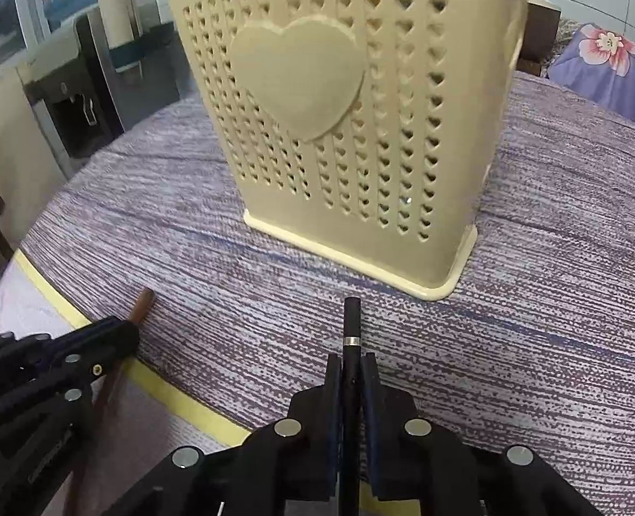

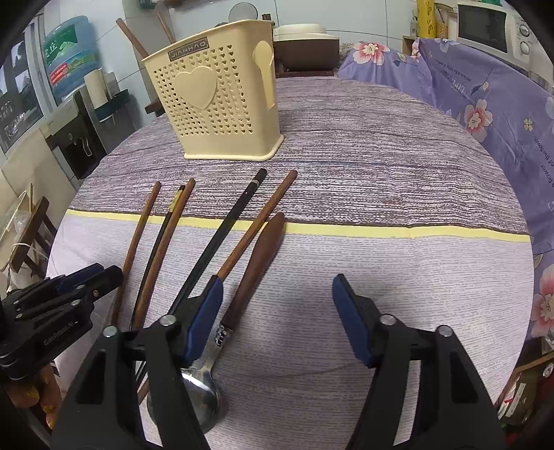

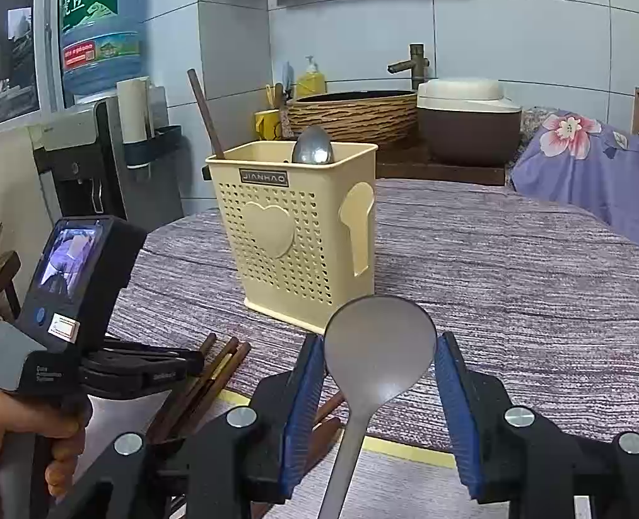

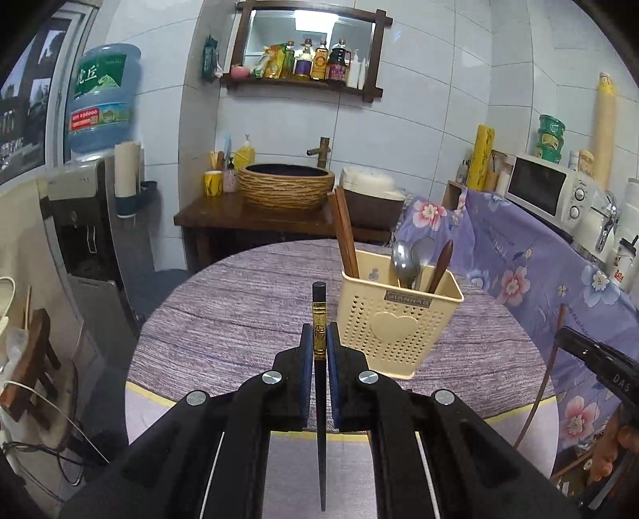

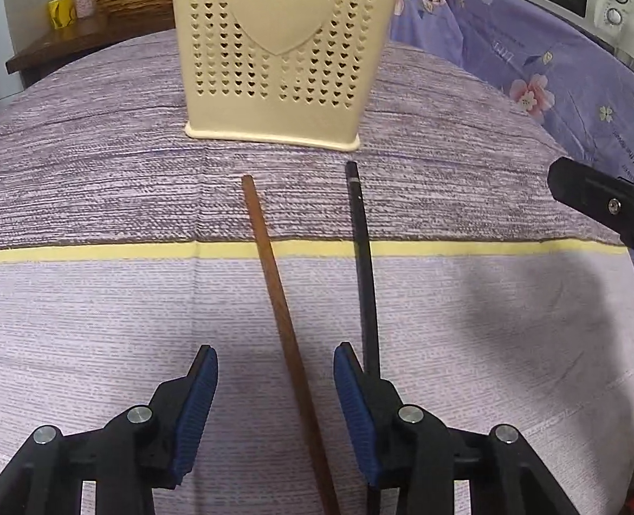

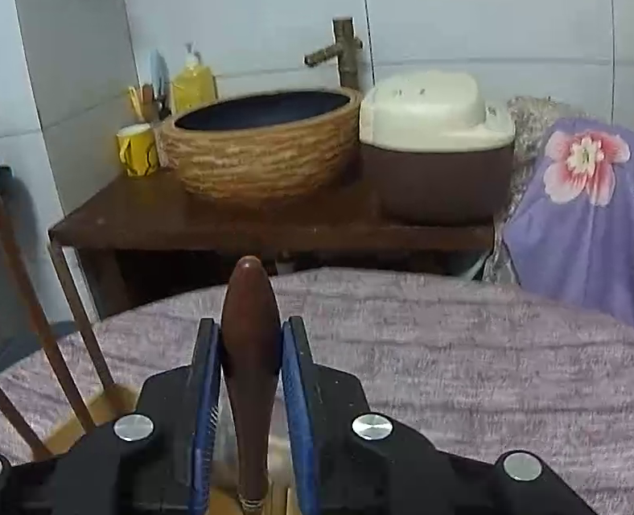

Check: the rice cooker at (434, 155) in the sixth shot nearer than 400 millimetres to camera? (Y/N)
N
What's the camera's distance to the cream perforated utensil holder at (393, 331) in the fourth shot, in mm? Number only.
275
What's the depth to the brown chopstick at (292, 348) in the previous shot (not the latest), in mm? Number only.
139
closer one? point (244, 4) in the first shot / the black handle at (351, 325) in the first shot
point (244, 4) in the first shot
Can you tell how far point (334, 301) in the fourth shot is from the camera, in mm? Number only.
460
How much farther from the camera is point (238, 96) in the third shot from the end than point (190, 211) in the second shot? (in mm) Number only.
735
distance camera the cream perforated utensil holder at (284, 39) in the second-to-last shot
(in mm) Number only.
170
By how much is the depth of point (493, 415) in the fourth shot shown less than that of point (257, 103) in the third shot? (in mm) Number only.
1007
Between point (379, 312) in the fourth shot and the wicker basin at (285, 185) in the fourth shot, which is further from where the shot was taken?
wicker basin at (285, 185) in the fourth shot
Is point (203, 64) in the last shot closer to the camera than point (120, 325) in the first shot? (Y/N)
N
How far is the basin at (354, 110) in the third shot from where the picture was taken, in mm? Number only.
856
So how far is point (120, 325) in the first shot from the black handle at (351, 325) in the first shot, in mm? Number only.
115
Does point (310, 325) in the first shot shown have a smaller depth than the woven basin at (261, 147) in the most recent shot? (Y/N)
Y
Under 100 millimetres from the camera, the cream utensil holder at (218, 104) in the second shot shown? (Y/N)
N
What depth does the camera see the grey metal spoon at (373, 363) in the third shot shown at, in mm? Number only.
120
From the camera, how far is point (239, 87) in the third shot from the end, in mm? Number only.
903
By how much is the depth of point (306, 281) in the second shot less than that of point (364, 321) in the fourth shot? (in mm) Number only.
138
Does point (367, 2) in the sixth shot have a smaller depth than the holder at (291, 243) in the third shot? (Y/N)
N
